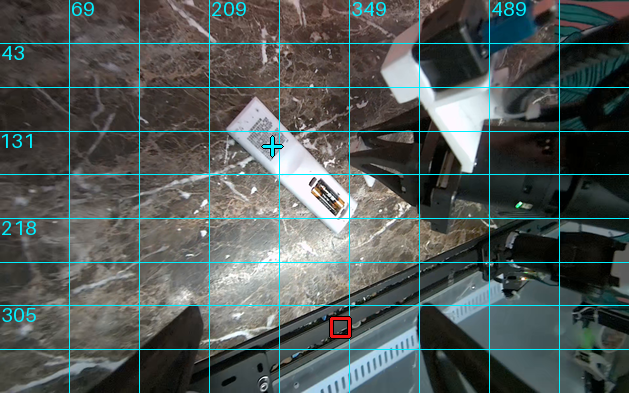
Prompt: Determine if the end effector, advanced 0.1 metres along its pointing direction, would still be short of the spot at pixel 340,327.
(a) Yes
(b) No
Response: (a) Yes

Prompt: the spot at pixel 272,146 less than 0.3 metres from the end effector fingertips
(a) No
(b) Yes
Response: (b) Yes

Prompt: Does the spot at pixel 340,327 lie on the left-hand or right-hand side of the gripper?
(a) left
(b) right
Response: (b) right

